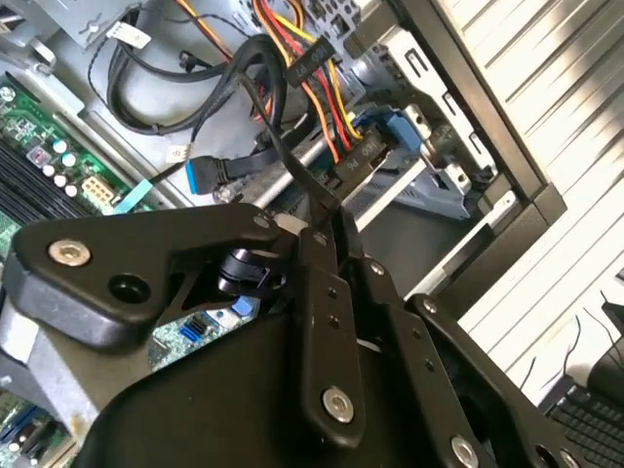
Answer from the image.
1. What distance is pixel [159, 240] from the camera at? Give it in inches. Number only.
3.3
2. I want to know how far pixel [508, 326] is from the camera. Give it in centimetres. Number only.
42.5
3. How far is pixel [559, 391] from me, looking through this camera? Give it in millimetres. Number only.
590
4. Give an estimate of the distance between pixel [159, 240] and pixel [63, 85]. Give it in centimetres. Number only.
24.5
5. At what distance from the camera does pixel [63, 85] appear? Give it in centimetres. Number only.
26.0
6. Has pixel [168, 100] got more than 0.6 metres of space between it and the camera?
nope
